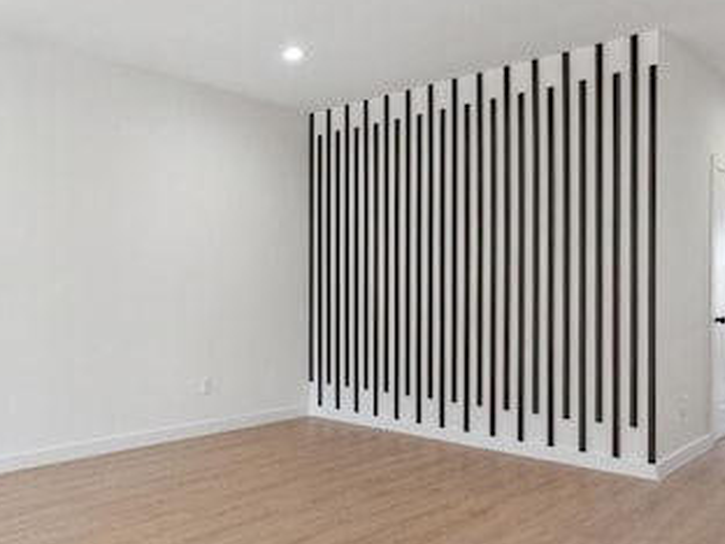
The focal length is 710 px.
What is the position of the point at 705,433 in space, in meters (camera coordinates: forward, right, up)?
(5.84, 2.47, -1.22)

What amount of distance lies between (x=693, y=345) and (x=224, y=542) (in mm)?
3812

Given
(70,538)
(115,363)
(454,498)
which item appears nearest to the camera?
(70,538)

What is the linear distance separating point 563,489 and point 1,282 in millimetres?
3793

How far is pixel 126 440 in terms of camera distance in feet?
16.6

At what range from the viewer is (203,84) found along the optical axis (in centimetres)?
584

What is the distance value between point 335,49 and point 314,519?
3175 mm

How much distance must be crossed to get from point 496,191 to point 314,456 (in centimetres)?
247

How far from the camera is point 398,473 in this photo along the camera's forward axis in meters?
4.80

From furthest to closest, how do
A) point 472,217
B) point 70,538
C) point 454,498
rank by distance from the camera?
point 472,217
point 454,498
point 70,538

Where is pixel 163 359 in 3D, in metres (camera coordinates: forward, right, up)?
(5.43, -1.59, -0.70)

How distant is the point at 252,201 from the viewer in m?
6.31

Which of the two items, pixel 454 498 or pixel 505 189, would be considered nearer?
pixel 454 498

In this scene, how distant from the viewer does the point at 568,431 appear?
5.42 m

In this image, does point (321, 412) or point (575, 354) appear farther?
point (321, 412)

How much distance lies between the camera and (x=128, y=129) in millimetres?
5211

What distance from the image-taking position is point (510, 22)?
15.6 ft

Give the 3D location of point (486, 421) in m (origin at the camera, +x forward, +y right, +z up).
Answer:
(5.78, 0.92, -1.18)

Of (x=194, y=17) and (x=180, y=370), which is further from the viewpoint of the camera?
(x=180, y=370)

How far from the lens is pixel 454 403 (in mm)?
5959

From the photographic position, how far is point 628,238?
5219mm

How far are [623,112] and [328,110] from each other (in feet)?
8.69

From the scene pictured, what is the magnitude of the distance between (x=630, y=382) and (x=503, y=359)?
909 millimetres
